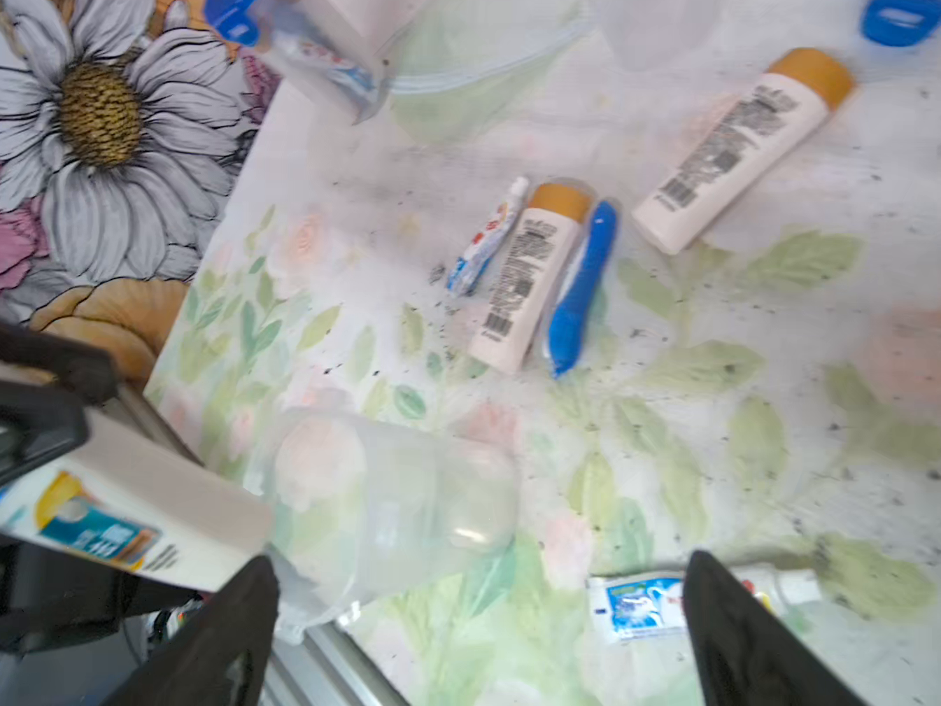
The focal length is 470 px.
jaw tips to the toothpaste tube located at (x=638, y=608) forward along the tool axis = 0.083 metres
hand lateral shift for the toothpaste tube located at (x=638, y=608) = right: 0.079 metres
